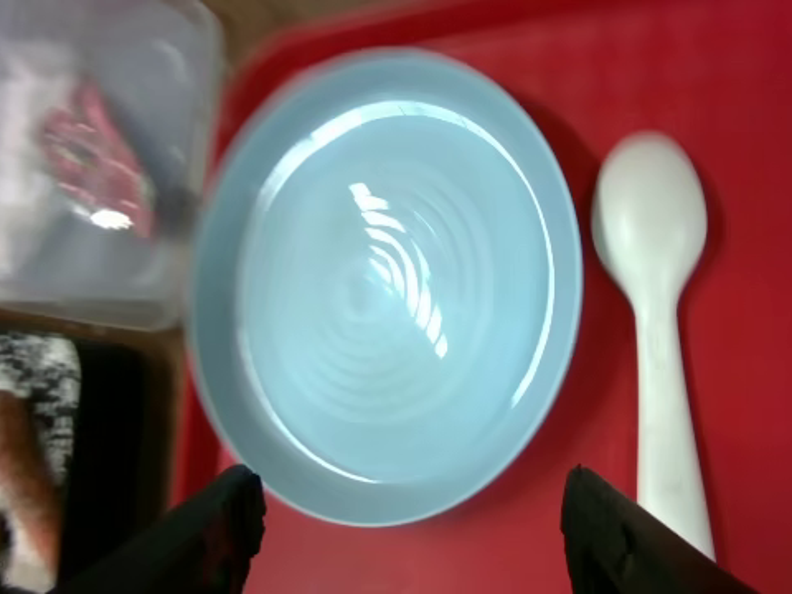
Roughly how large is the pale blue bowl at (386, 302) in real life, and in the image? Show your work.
Physical size ≈ 18.3 cm
Edge pixels: (369, 524), (405, 52)
Size in pixels = √((405 - 369)² + (524 - 52)²) = 473 px
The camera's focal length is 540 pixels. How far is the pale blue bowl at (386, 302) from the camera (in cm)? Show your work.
Distance = focal length × physical size / size in pixels = 540 × 18.3 / 473 = 20.9 cm
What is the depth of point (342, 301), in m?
0.236
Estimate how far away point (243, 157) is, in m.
0.252
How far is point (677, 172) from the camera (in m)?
0.167
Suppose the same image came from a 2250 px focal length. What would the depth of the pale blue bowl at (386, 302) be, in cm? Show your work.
Distance = focal length × physical size / size in pixels = 2250 × 18.3 / 473 = 87.1 cm
